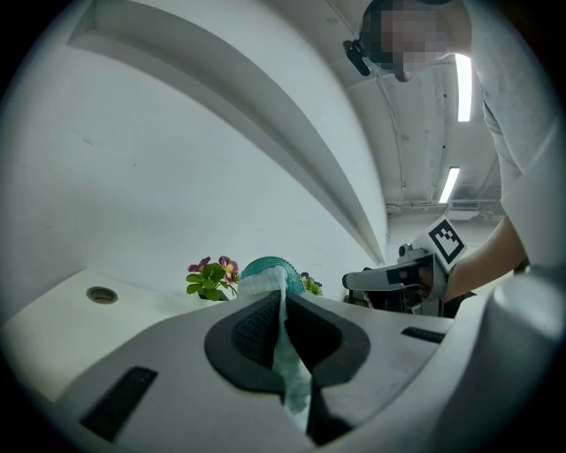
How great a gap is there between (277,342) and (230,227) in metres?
0.38

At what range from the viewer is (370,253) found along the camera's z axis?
2.07m

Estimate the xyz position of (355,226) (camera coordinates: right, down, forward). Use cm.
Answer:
(78.1, 1.2, 134.2)

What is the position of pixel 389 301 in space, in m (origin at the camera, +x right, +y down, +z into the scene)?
(0.170, 0.120, 0.162)

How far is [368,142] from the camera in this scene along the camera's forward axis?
1.65 m

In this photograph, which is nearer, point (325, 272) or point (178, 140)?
point (178, 140)

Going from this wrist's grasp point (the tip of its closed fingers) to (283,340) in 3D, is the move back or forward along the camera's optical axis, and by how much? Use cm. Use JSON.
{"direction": "back", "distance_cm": 2.0}

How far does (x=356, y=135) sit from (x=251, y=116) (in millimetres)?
1169

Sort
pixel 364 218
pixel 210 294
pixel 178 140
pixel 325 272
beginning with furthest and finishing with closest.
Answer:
pixel 364 218
pixel 325 272
pixel 178 140
pixel 210 294

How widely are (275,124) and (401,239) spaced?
486.3 centimetres

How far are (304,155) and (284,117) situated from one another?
0.23 m

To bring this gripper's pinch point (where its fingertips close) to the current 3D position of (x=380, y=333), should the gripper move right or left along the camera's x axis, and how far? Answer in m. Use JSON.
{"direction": "right", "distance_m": 0.038}

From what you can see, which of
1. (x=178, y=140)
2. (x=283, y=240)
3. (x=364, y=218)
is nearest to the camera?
(x=178, y=140)

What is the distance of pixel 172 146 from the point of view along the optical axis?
280 mm

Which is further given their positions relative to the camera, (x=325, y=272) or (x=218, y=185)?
(x=325, y=272)

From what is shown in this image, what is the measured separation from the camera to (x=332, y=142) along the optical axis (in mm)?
613

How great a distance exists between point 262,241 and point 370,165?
5.854ft

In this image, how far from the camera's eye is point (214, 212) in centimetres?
38.1

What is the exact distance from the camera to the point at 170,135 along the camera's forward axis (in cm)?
27.0

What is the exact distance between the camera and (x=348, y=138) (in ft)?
2.73

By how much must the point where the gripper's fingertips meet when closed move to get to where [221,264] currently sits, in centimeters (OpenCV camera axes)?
(-13.4, 2.6, 14.7)

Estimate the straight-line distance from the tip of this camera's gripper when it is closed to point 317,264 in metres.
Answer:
0.73

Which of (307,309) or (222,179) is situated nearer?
(307,309)

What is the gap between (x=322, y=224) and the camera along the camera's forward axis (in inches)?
32.70

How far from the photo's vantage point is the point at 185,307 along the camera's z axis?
0.25 metres

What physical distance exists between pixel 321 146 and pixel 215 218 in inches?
22.18

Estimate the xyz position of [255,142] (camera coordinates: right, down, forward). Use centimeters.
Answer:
(-11.0, -33.4, 47.5)
